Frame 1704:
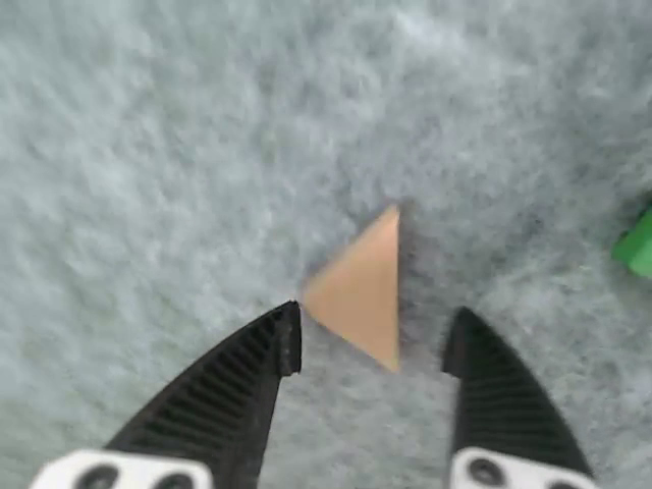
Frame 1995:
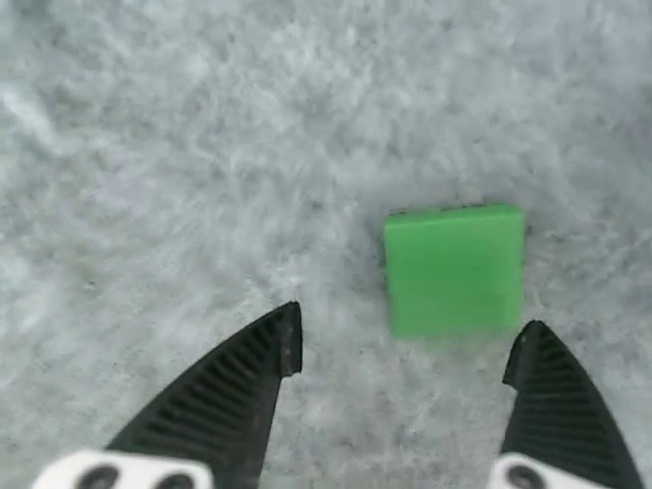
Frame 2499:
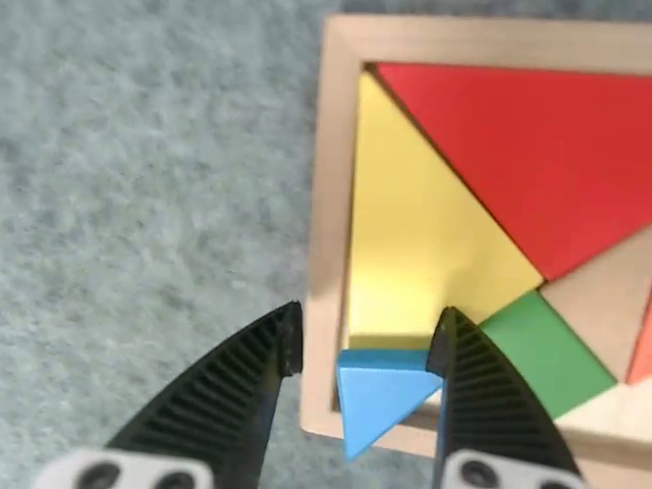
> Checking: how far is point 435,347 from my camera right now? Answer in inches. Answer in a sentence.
Point 435,347 lies at roughly 4.7 inches from the camera.
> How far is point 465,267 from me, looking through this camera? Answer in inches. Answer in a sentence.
In camera coordinates, point 465,267 has a depth of 4.7 inches.
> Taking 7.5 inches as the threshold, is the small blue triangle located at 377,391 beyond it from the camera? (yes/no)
no
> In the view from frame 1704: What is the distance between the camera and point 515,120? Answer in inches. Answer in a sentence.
The range from the camera to point 515,120 is 4.3 inches.
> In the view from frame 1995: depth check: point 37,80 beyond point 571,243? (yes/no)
no
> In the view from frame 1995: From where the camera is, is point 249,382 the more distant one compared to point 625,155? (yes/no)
no
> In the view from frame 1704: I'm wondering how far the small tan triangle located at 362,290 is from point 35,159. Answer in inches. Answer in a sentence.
The Euclidean distance from point 35,159 to the small tan triangle located at 362,290 measures 3.4 inches.
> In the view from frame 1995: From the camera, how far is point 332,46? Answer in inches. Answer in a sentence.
Looking through the camera, point 332,46 is about 4.4 inches away.
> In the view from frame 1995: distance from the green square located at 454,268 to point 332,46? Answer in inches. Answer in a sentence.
The distance from the green square located at 454,268 to point 332,46 is 2.6 inches.
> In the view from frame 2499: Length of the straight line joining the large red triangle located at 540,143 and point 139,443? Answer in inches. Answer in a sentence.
The direct distance between the large red triangle located at 540,143 and point 139,443 works out to 4.0 inches.
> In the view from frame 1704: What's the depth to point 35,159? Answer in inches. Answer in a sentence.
The photo places point 35,159 at a depth of 4.4 inches.
